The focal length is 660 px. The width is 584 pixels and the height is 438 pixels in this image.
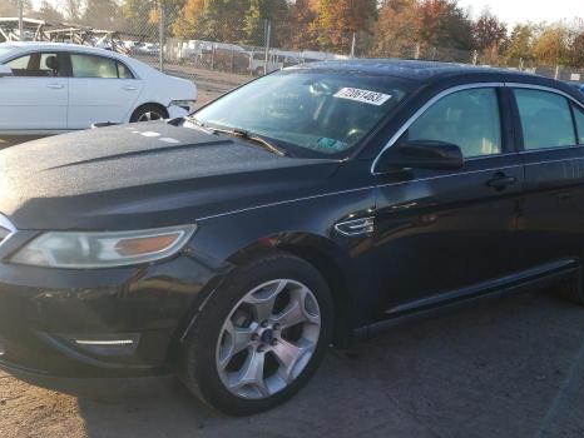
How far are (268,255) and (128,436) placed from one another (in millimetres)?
1016

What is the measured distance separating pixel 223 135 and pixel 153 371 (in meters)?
1.55

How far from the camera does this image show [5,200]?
2882mm

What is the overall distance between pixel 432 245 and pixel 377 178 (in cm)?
55

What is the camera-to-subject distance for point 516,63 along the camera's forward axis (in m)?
35.4

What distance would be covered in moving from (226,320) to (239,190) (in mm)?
581

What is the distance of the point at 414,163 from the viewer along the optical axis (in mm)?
3366

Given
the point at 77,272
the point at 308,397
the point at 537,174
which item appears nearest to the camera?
the point at 77,272

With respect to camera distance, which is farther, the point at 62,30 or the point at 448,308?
the point at 62,30

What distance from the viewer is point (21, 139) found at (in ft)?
35.2

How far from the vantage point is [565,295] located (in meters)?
4.96

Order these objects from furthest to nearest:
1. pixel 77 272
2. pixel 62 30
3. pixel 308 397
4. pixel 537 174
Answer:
pixel 62 30, pixel 537 174, pixel 308 397, pixel 77 272

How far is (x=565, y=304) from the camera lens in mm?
4997

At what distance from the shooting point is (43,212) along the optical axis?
2740 millimetres

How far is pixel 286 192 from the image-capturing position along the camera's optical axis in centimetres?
307

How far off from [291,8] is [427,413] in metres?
71.1

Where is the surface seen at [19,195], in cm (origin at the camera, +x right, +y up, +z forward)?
(-116, 10, 287)

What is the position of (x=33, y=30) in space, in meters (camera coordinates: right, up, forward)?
(-8.55, 6.23, 22.48)

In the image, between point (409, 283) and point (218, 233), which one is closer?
point (218, 233)

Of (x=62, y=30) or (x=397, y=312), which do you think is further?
(x=62, y=30)

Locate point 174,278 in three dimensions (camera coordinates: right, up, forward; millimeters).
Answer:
(-477, -243, 2720)

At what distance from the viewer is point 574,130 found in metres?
4.57

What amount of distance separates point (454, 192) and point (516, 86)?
1041 millimetres
